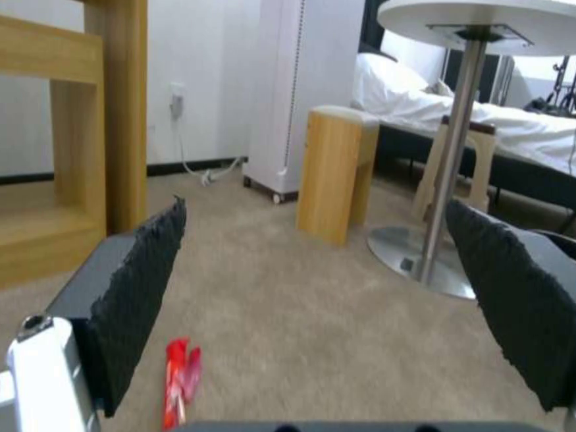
Question: Guess how far the spot at pixel (248, 216) is from the lens. I need it in cm. Round it.
Answer: 148 cm.

Question: Guess how far the spot at pixel (385, 140) is from the lens. I need it in cm. Round it.
Answer: 254 cm.

Question: Guess how far the spot at pixel (314, 215) is from the lens. I need it in cm. Round it.
Answer: 138 cm.

Question: Guess how far the spot at pixel (229, 103) is from the lens. I need it in cm. Round it.
Answer: 203 cm.

Question: Guess how far the spot at pixel (43, 147) is from the lens. I need it in cm. Round it.
Answer: 135 cm.

Question: Guess how far the spot at pixel (52, 6) is from the lens. I need it in cm. Round it.
Answer: 124 cm.

Question: what is distance of the spot at pixel (135, 157) to the camera
I need it in cm. Round it.
Answer: 96 cm.

